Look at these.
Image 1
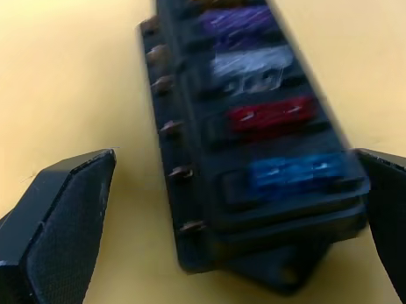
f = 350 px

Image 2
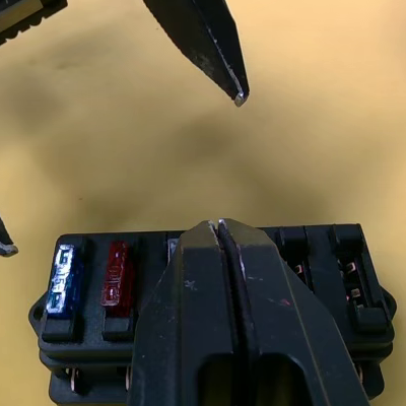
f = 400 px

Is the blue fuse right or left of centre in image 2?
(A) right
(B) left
B
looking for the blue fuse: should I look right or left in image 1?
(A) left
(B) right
B
